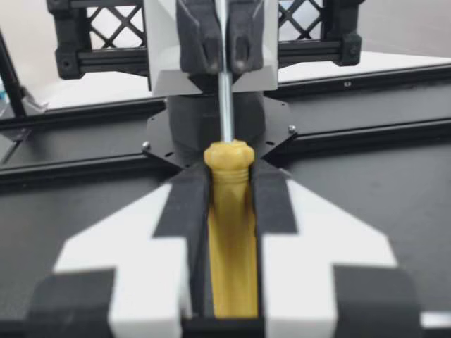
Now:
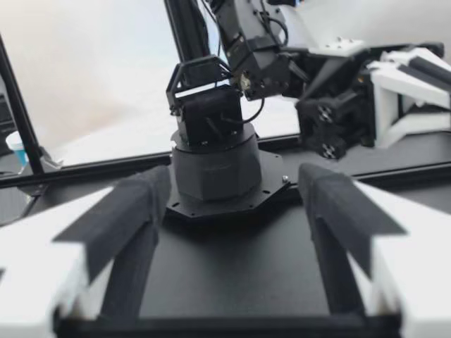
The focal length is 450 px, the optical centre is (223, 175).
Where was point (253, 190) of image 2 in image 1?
[255, 140]
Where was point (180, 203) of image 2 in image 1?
[174, 152]
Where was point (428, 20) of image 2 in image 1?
out of view
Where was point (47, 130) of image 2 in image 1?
[30, 68]
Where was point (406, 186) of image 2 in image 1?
[425, 142]
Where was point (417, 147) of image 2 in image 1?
[438, 98]
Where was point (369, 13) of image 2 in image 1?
out of view
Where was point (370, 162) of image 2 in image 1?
[385, 113]
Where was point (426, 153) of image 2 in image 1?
[448, 106]
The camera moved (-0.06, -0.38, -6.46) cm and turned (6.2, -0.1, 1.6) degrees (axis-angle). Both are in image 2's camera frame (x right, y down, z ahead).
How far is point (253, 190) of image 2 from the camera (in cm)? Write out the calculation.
Same point in image 1: (255, 140)
Lens distortion: small
Corrected for the turn = (255, 140) rotated by (-6.2, 0.1, -1.6) degrees = (255, 188)
Parallax in x = 255 - 253 = 2 px, too small to triangulate
Estimated depth ≈ 65.5 cm
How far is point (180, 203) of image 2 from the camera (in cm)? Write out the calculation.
Same point in image 1: (174, 152)
Lens distortion: small
Corrected for the turn = (174, 152) rotated by (-6.2, 0.1, -1.6) degrees = (175, 202)
Parallax in x = 175 - 180 = -5 px, too small to triangulate
Estimated depth ≈ 63.5 cm
